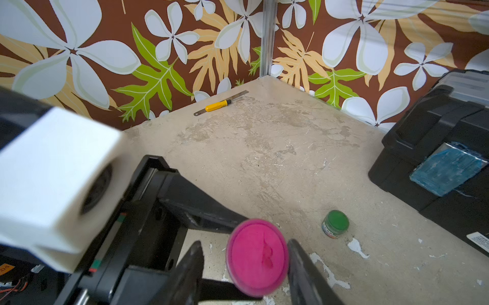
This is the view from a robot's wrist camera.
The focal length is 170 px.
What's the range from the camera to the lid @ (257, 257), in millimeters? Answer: 87
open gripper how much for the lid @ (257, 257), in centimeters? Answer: 3.3
